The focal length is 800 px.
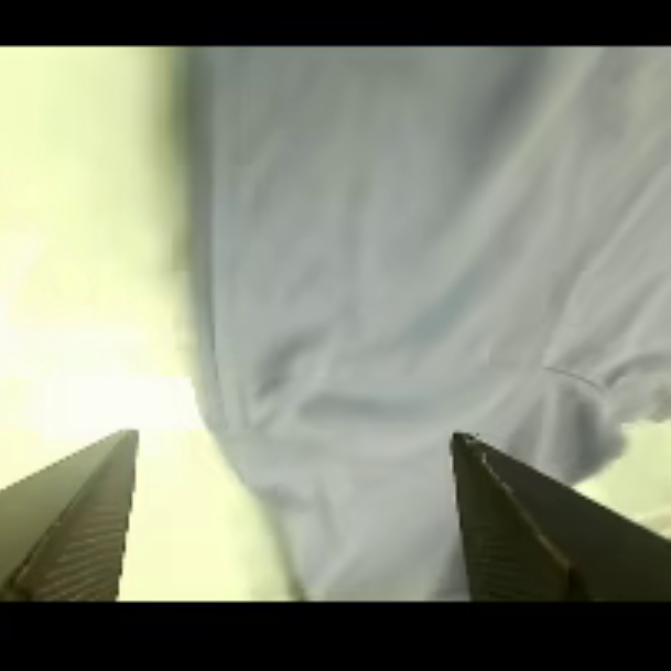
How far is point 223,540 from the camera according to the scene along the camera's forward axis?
0.877ft

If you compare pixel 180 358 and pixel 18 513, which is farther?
pixel 180 358

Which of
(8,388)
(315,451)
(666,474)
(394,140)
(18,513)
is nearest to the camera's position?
(18,513)

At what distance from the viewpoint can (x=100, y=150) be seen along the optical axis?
0.570 ft

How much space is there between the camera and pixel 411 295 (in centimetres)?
26.4

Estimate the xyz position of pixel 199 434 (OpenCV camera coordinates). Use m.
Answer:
(-0.040, 0.029, 0.235)

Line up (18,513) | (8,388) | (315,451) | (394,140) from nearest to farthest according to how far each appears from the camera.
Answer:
1. (18,513)
2. (8,388)
3. (394,140)
4. (315,451)

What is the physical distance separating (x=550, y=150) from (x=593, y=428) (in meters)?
0.18

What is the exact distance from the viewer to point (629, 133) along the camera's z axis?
29.9cm

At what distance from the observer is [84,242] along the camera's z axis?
18.0 cm

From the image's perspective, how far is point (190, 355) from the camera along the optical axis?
0.22 m

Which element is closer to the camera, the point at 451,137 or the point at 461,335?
the point at 451,137

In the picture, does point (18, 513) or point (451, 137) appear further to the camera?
point (451, 137)

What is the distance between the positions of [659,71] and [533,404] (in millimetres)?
145

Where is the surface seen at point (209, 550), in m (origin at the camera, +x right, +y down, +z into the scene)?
(-0.042, 0.073, 0.266)

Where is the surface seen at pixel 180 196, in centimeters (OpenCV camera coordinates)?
(-3.8, -3.4, 19.1)

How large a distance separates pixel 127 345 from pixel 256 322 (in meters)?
0.04

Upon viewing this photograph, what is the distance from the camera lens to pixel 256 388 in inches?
9.38

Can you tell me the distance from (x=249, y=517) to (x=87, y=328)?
10.4cm

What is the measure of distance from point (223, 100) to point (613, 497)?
0.37m

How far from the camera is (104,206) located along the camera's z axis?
0.588 ft

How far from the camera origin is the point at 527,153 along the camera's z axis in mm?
267

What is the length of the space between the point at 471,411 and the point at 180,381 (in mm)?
145
